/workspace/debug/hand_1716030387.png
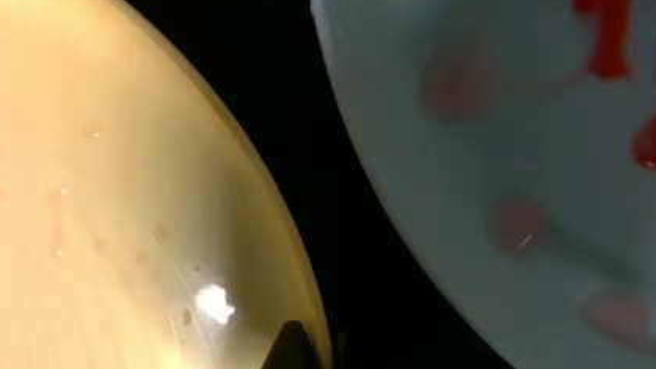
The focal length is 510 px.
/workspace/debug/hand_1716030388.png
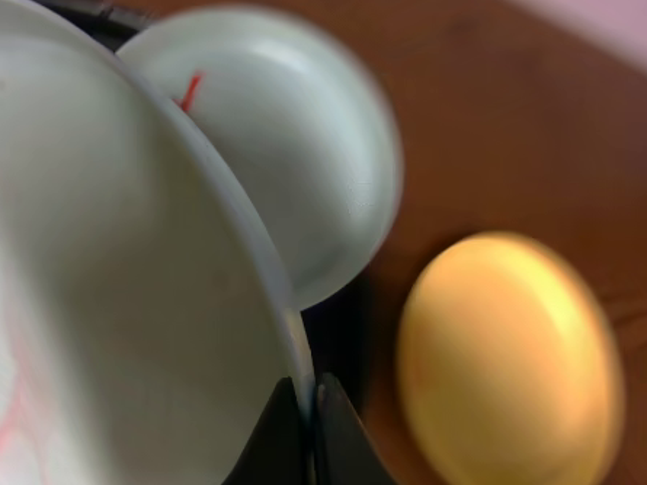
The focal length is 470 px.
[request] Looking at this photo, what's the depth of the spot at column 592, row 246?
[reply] 436 mm, roughly.
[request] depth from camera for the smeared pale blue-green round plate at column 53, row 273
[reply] Estimated at 124 mm.
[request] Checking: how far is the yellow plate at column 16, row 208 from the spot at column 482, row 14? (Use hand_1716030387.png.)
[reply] Approximately 95 mm.
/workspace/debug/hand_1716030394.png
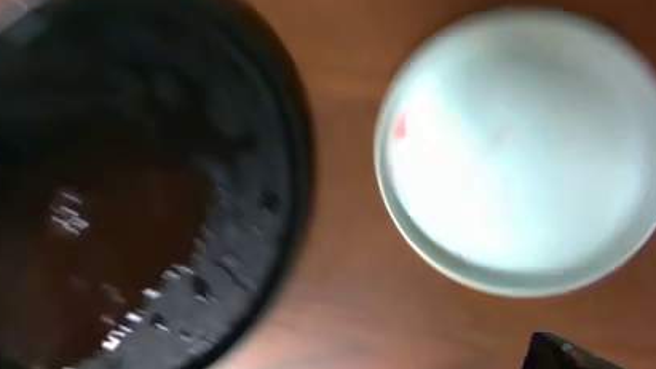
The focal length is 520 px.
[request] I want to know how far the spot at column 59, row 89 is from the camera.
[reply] Looks like 426 mm.
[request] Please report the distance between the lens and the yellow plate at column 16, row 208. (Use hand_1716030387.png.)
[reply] Around 101 mm.
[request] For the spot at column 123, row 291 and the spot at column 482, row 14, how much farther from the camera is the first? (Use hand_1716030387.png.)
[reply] Something like 25 mm.
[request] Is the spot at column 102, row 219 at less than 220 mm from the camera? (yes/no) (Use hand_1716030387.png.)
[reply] Yes
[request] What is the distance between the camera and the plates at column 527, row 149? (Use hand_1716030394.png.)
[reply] Its depth is about 386 mm.
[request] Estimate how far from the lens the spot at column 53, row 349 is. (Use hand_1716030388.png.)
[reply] 127 mm.
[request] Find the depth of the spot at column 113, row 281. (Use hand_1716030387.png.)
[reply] Approximately 102 mm.
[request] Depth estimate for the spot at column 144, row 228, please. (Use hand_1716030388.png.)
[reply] 113 mm or so.
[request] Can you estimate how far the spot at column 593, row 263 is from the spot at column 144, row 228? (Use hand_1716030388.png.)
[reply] Roughly 425 mm in a straight line.
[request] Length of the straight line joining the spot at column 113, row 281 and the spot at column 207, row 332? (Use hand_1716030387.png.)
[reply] 22 mm
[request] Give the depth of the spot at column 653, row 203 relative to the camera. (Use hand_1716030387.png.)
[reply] Depth: 85 mm.
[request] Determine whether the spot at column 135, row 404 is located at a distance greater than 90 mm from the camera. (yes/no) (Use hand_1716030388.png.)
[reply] Yes
